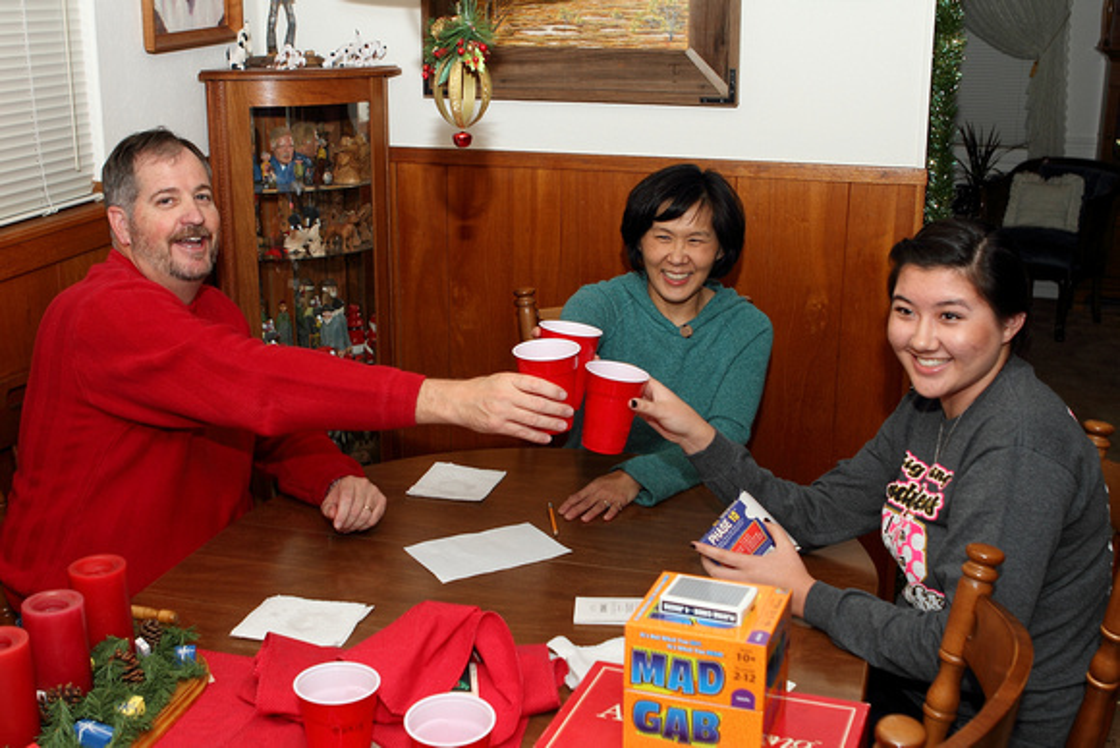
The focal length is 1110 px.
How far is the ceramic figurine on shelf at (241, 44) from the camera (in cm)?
319.9
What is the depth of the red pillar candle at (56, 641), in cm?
126.5
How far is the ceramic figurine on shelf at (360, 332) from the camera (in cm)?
347.4
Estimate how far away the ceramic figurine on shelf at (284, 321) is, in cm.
329.5
